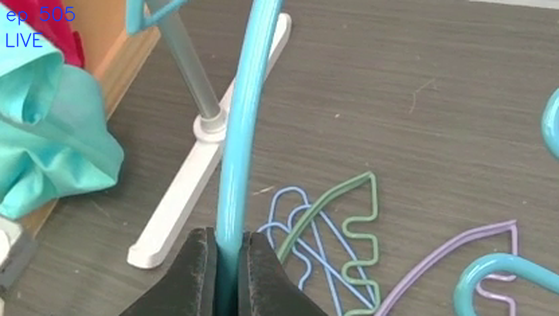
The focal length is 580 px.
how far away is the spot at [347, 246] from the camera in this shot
56.8 centimeters
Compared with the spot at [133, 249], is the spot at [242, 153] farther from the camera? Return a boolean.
false
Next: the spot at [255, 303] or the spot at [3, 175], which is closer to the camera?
the spot at [255, 303]
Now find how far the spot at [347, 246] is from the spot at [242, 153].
45.7 centimeters
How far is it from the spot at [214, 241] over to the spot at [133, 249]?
49.0 centimeters
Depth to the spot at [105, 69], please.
72.5 centimeters
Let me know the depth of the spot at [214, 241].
12.8 centimeters
